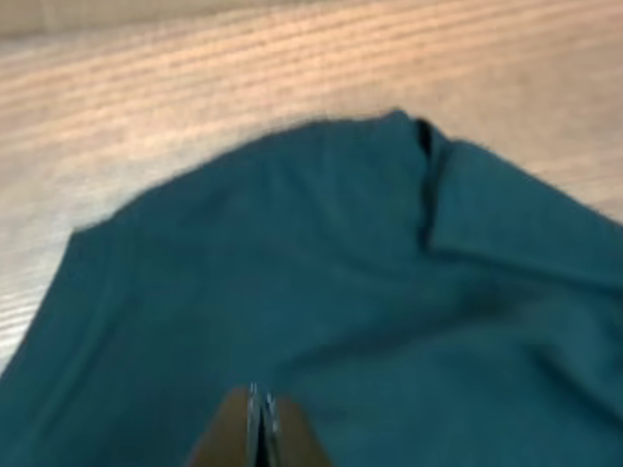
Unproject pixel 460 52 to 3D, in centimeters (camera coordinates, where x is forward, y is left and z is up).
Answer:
(36.8, -9.1, 11.1)

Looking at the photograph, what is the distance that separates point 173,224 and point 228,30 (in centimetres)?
12.3

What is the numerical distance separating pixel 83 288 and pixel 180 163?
7.8 cm

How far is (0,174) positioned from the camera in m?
0.269

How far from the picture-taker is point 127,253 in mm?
270

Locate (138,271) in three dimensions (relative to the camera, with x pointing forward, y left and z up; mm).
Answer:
(268, 79, -18)

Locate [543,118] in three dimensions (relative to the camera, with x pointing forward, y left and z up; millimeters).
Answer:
(363, -137, 69)

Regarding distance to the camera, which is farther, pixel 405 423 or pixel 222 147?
pixel 222 147

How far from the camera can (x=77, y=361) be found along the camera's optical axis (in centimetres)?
24.7

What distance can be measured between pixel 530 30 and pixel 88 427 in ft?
1.138

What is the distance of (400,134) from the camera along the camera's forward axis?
32.1 centimetres

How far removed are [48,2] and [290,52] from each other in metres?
0.131

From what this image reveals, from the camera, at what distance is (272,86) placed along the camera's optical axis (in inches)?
12.78

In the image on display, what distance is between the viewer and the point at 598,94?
1.251ft

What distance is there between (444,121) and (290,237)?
0.120m

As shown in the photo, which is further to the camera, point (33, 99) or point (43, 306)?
point (33, 99)

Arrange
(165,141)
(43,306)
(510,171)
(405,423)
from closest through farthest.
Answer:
(43,306) < (405,423) < (165,141) < (510,171)

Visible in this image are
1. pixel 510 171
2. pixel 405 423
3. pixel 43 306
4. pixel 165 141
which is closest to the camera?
pixel 43 306

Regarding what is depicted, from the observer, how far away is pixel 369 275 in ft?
0.971

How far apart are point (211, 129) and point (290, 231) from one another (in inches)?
2.69

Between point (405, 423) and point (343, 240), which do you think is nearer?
point (405, 423)

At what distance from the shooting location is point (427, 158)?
32.0 cm

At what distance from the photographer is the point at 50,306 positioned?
0.827 ft
